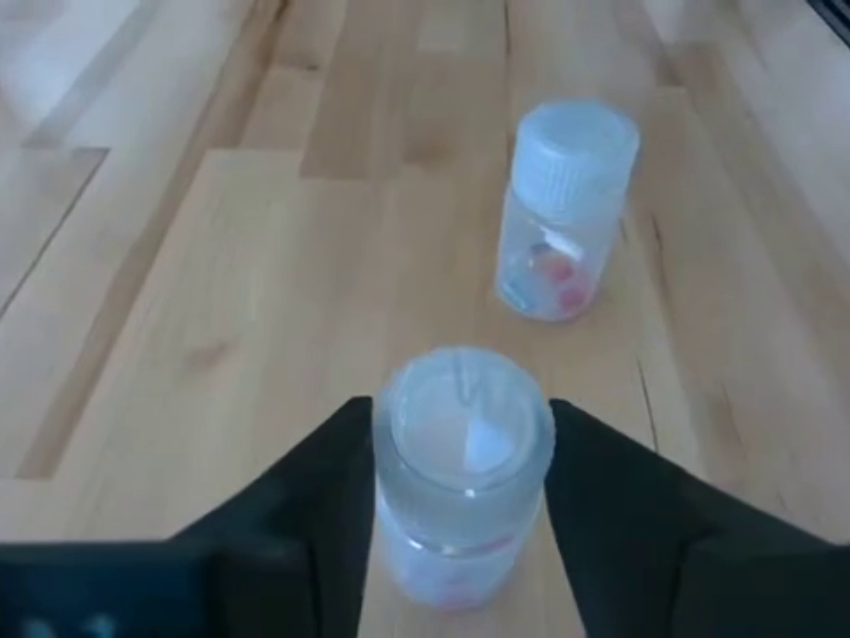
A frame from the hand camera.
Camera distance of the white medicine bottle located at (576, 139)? Around 17.1 cm.
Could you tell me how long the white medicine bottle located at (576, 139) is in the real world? Around 7.6 cm.
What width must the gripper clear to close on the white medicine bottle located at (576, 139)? Around 3.7 cm.
